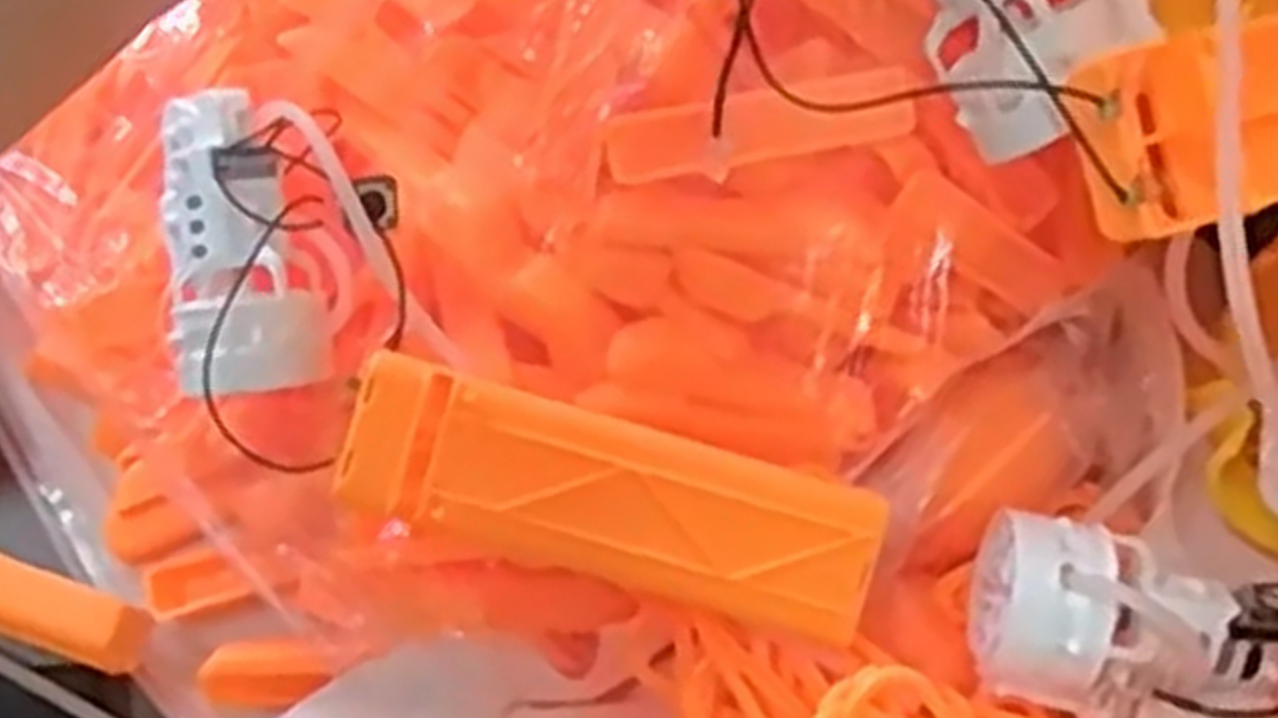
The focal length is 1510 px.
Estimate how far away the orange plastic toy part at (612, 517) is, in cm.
30.8
